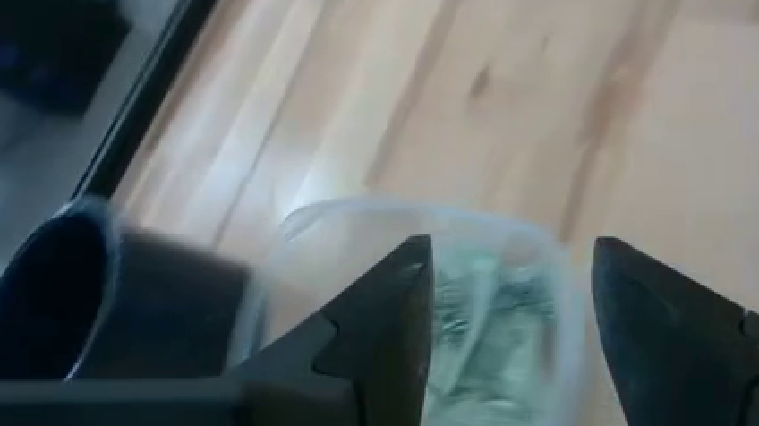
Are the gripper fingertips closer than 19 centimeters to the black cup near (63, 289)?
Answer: nope
